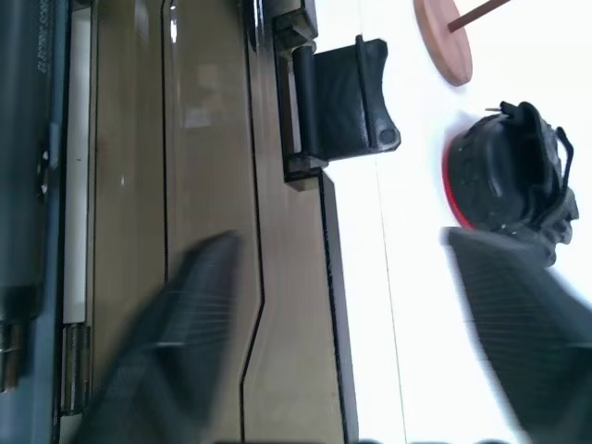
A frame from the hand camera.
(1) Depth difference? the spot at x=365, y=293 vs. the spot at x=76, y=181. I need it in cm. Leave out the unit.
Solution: 13.8
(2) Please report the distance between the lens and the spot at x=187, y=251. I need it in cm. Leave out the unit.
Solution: 8.6
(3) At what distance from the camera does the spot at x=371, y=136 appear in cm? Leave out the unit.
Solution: 10.5
